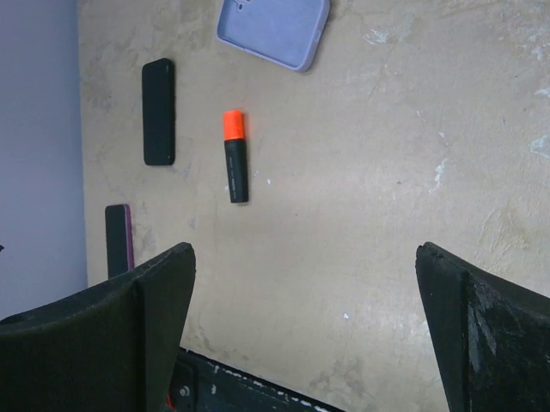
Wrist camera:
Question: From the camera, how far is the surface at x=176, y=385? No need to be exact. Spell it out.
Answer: Twenty-one inches.

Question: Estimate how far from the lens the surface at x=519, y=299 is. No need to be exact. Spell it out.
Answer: Three inches.

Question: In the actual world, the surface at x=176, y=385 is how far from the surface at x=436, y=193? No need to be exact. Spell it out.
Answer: Eighteen inches.

